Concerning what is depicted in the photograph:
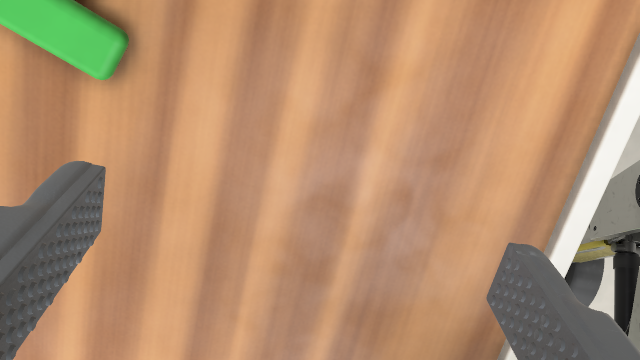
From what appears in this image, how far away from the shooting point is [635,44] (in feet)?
0.83

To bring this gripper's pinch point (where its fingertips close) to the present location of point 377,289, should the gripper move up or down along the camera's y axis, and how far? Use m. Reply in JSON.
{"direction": "down", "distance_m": 0.045}

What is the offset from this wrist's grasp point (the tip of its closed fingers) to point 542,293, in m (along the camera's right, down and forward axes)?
(0.057, 0.012, -0.020)

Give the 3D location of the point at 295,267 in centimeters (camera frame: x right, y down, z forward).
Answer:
(-1.3, 4.7, 29.6)

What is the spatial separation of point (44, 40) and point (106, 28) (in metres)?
0.03

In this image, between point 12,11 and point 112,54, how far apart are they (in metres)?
0.04

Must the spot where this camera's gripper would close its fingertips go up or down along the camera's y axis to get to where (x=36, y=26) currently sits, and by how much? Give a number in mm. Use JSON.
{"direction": "up", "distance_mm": 80}

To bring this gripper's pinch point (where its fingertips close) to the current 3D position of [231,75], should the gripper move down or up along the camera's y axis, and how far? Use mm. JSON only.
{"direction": "up", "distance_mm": 64}

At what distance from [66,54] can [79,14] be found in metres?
0.02

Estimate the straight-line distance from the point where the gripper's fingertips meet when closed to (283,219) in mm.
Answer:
133

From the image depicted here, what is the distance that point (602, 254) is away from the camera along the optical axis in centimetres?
84.0

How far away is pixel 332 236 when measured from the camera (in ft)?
0.95

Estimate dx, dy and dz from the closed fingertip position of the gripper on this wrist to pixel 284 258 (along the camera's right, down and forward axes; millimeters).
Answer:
(-16, 26, 141)

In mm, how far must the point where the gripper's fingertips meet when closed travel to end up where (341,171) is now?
125

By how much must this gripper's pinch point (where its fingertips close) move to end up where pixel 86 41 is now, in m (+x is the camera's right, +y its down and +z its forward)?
(-0.097, -0.075, 0.082)

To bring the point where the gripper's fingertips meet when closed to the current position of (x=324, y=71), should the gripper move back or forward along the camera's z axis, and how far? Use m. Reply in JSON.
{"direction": "forward", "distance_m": 0.102}

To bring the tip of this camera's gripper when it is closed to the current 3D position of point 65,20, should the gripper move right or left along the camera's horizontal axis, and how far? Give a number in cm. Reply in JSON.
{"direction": "left", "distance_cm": 10.4}

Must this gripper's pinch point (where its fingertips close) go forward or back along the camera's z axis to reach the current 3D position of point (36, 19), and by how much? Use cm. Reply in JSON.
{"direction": "forward", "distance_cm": 7.8}

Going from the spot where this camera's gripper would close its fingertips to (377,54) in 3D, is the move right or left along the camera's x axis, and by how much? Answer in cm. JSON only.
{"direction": "right", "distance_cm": 3.0}

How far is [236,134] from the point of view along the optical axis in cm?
26.5
